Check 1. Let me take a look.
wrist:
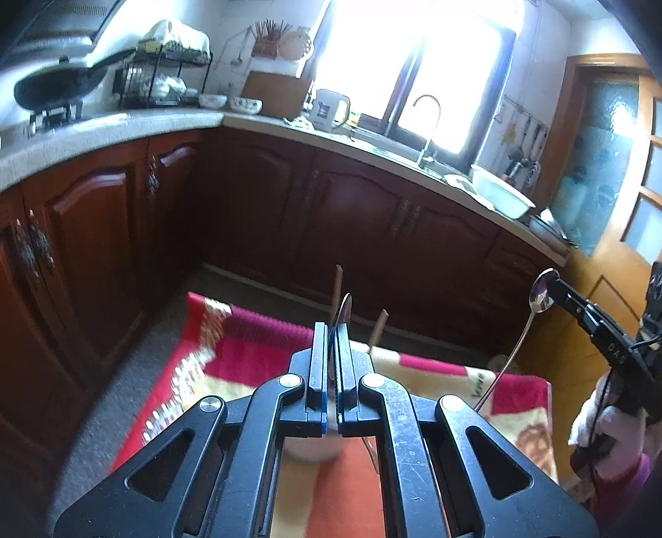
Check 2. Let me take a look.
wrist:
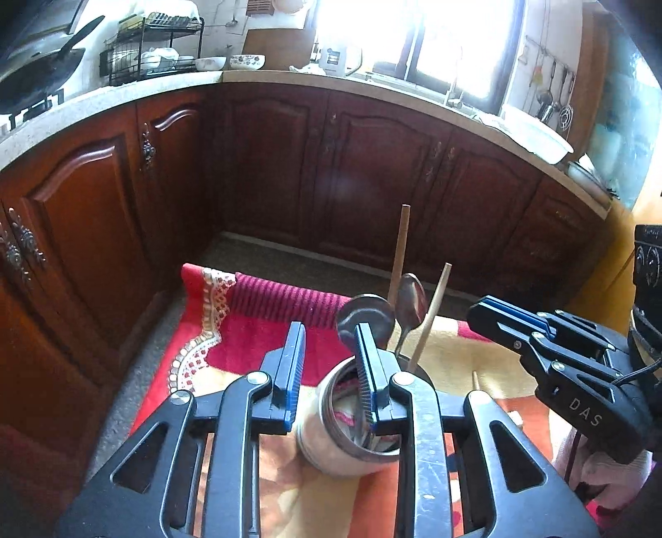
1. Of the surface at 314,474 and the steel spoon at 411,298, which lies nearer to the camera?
The steel spoon at 411,298
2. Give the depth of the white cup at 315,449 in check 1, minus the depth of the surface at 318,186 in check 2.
-26.2 in
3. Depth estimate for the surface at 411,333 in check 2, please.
11.7 in
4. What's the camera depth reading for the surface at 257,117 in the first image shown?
35.7 in
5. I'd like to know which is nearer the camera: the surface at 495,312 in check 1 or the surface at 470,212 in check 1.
The surface at 470,212 in check 1
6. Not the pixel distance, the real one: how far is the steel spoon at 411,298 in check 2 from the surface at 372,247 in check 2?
35.9 in
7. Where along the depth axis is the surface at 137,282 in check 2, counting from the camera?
24.4 in
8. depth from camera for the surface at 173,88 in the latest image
18.4 in
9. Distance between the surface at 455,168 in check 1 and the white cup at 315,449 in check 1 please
62.7 in
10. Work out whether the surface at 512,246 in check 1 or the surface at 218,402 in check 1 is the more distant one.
The surface at 512,246 in check 1
